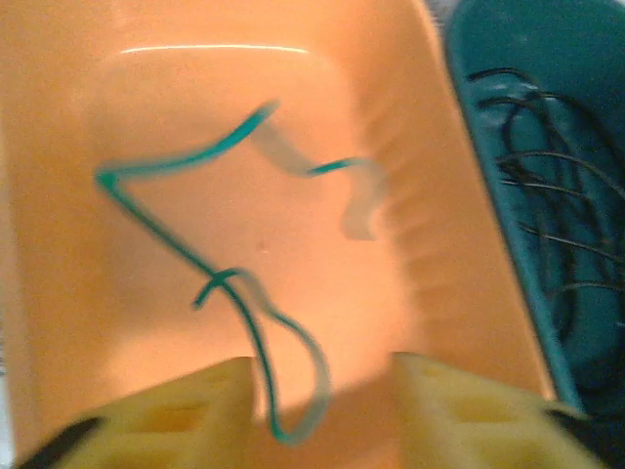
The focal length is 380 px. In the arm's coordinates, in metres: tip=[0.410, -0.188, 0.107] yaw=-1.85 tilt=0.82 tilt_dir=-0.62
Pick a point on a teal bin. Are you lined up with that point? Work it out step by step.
Teal bin: at (561, 48)
Where the gripper would land, going straight down: (259, 367)
Error right in the image ≈ 0.171 m
Error up in the image ≈ 0.184 m
Image right, in the arm's axes = (cos(yaw), sin(yaw)) = (cos(-1.85), sin(-1.85)) = (-0.276, -0.961)
Image up, in the arm's axes = (-sin(yaw), cos(yaw)) = (0.961, -0.276)
Move = error right × image right + error up × image up = 0.171 × (-0.276, -0.961) + 0.184 × (0.961, -0.276) = (0.130, -0.215) m
New position = tip + move = (0.410, -0.188) + (0.130, -0.215) = (0.540, -0.403) m
Length of the move = √(0.130² + (-0.215)²) = 0.251 m
Lined up (within 0.02 m)? 0.251 ≥ 0.02, so no
